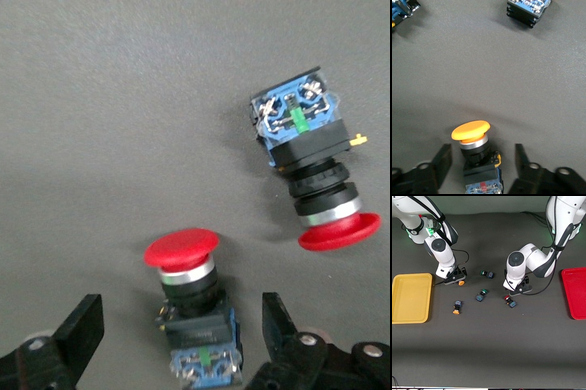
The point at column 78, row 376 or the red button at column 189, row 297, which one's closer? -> the point at column 78, row 376
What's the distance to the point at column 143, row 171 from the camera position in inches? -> around 7.0 inches
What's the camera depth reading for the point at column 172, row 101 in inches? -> around 6.7 inches
